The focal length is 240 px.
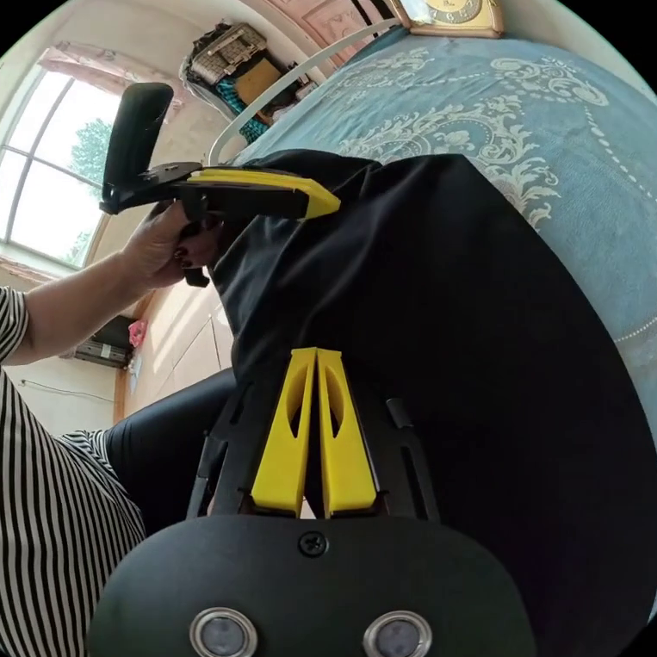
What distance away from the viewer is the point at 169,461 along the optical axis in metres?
0.235

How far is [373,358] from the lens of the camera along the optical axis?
0.565 feet

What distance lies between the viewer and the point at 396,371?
0.532 feet

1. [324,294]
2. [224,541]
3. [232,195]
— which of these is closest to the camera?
[224,541]

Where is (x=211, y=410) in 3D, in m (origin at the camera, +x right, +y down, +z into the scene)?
(-0.135, 0.092, 0.247)

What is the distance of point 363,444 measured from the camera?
0.072m

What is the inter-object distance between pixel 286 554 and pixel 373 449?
42 millimetres

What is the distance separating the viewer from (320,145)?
361 millimetres

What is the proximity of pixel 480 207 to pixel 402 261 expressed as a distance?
8.1 centimetres

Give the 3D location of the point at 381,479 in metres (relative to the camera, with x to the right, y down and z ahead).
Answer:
(0.016, 0.043, 0.060)

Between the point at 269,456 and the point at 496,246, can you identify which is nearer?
the point at 269,456

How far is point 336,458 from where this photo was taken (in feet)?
0.219

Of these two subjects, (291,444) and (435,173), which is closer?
(291,444)

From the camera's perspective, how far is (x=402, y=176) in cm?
20.3

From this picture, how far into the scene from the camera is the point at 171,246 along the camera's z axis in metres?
0.176

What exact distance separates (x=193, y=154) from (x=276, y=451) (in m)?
2.941

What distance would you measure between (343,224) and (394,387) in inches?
6.29

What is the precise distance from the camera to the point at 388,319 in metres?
0.175

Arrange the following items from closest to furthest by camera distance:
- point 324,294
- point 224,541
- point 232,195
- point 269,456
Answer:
1. point 224,541
2. point 269,456
3. point 232,195
4. point 324,294

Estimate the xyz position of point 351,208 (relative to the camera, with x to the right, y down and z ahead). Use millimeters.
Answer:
(24, -120, 228)

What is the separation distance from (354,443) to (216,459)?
4.5 centimetres

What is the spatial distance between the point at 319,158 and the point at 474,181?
19.1cm
